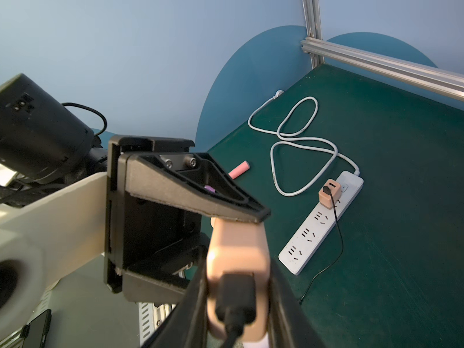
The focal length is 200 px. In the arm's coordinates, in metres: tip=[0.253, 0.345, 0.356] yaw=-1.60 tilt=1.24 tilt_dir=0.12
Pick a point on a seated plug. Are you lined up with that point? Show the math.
Seated plug: pixel (235, 296)
Going straight down, the gripper lands at: (243, 276)
Offset right in the image ~ 0.006 m, after correcting for the viewing angle (in raw pixels, the point is left of the landing spot)
Offset up in the image ~ -0.013 m
Image right, in the arm's axes = (cos(yaw), sin(yaw)) = (cos(-1.60), sin(-1.60)) = (-0.029, -1.000)
Image up, in the arm's axes = (-sin(yaw), cos(yaw)) = (1.000, -0.029)
Move = offset right * image right + offset up * image up = 0.006 * (-0.029, -1.000) + (-0.013) * (1.000, -0.029) = (-0.013, -0.006) m
New position = tip + move = (0.253, 0.345) + (-0.013, -0.006) = (0.240, 0.339) m
Distance to move = sqrt((-0.013)**2 + (-0.006)**2) = 0.014 m
Lined up (within 0.02 m)? 0.014 < 0.02, so yes
